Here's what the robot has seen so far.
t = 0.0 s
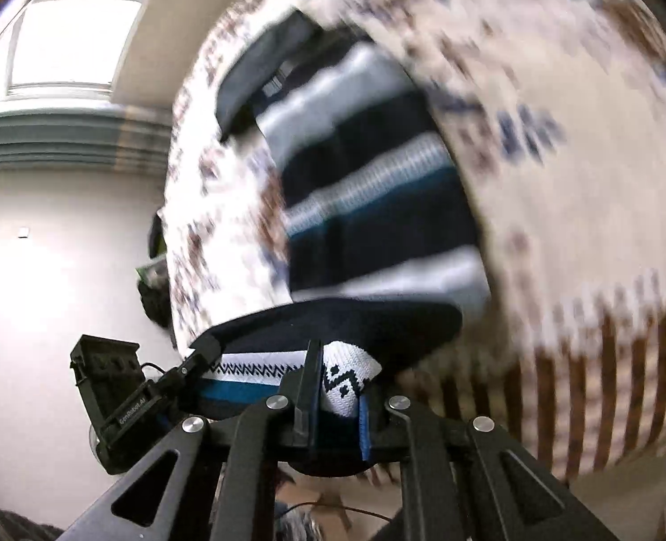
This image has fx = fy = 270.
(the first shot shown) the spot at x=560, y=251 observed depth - 0.178 metres
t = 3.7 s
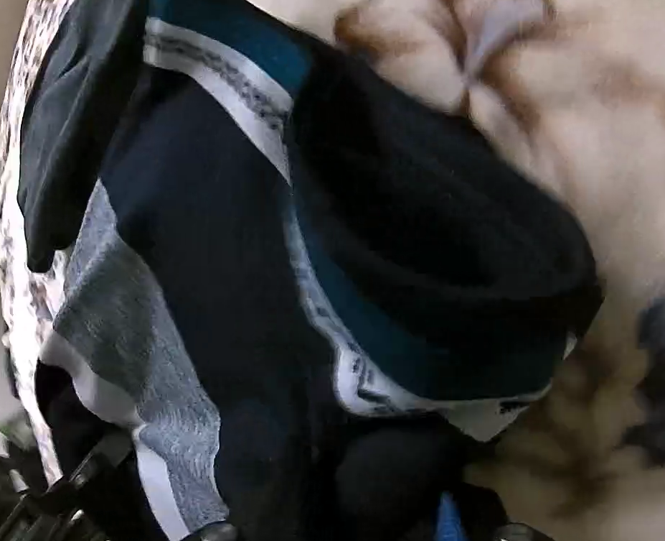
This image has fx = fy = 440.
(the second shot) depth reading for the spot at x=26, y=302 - 0.683 metres
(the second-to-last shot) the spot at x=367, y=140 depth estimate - 0.294 metres
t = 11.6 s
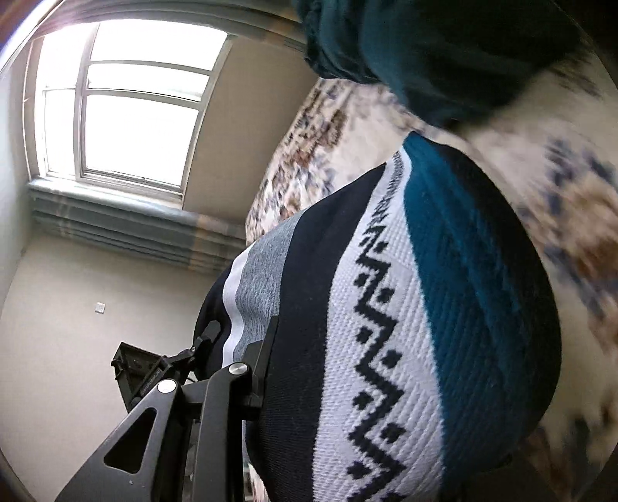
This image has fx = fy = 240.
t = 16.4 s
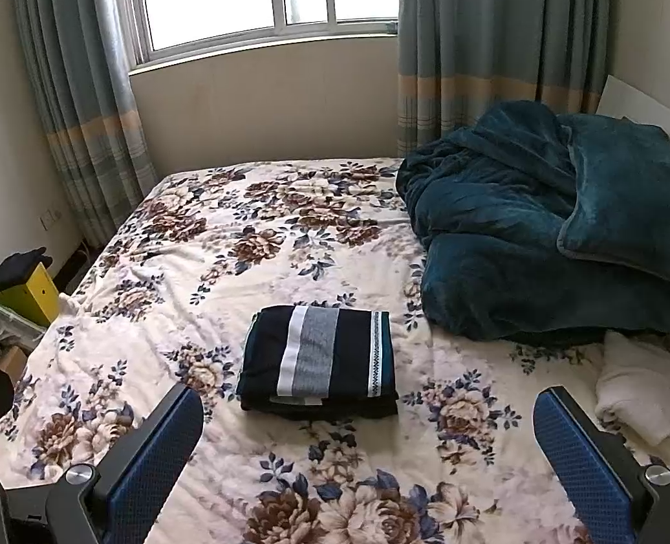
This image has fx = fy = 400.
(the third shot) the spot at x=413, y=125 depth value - 0.375 metres
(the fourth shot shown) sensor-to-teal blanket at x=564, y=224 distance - 0.663 metres
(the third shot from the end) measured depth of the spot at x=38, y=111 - 0.446 metres
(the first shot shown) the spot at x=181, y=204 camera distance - 0.874 metres
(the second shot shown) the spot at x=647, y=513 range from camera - 0.107 metres
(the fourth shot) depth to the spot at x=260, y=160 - 1.671 metres
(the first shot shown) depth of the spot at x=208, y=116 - 0.765 metres
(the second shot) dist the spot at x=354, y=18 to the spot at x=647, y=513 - 0.257 metres
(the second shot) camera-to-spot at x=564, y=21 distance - 0.132 metres
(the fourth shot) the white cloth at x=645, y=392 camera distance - 0.544 metres
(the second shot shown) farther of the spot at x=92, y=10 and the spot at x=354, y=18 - the spot at x=92, y=10
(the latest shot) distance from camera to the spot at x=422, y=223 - 0.959 metres
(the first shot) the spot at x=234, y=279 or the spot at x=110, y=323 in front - the spot at x=234, y=279
